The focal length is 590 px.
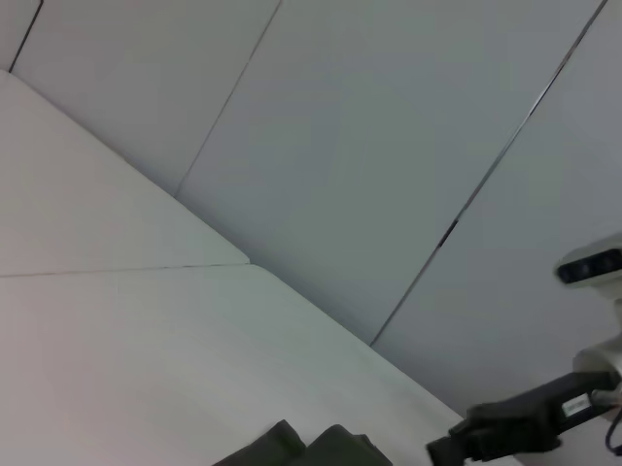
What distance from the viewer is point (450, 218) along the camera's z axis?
0.81 meters

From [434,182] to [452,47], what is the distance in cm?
18.2

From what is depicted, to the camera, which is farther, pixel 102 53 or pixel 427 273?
pixel 102 53

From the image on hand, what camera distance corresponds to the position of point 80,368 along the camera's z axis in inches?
15.98

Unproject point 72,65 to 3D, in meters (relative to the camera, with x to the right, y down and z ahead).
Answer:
(-0.395, -0.293, 1.017)

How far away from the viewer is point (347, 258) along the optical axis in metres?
0.86

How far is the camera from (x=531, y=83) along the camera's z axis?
76.8 cm

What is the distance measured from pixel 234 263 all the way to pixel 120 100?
1.261 feet

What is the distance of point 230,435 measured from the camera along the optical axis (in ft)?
1.42

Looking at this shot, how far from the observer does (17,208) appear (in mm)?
580

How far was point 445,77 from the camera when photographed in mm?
807

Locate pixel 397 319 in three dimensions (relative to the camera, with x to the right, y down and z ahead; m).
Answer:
(0.130, 0.117, 0.836)

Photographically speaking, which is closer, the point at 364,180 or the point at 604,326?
the point at 604,326

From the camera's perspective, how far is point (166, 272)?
646 millimetres

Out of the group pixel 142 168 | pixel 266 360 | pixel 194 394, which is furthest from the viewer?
pixel 142 168

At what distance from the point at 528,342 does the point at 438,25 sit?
1.440ft

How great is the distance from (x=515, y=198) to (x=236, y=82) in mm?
448
